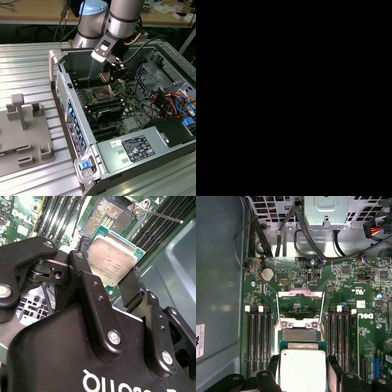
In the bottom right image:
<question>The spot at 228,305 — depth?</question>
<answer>21.0cm.</answer>
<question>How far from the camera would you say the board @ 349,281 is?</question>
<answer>25.6cm.</answer>
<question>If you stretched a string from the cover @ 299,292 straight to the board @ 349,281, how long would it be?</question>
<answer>7.9cm.</answer>
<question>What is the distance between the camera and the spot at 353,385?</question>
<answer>9.6cm.</answer>
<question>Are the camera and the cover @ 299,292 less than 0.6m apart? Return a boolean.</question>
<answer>True</answer>
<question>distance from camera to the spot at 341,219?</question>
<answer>18.2cm.</answer>
